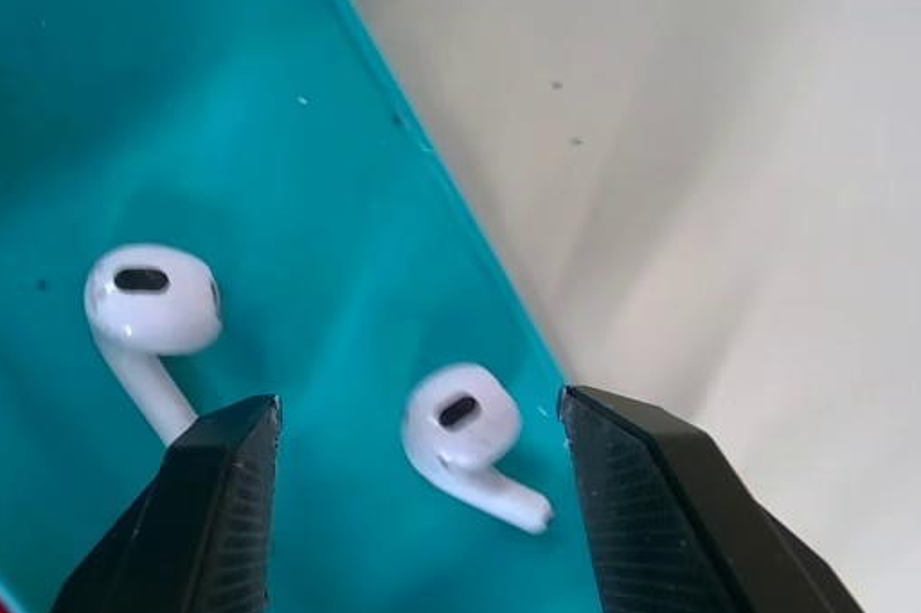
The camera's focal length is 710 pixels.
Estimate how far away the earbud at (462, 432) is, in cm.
12.1
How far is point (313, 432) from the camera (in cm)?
12.0
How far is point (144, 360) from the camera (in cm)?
11.0
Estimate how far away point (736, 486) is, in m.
0.069
